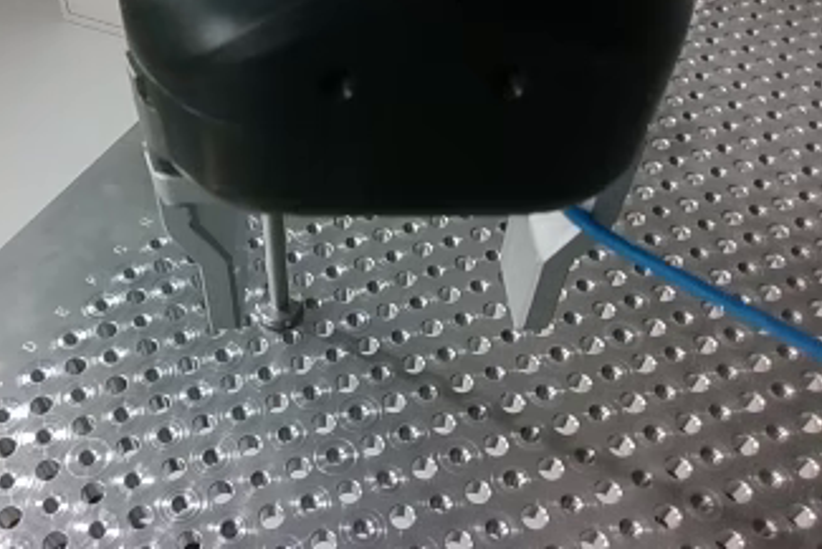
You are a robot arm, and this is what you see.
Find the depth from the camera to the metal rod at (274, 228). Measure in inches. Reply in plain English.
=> The depth is 11.2 inches.
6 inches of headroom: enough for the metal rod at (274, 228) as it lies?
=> yes
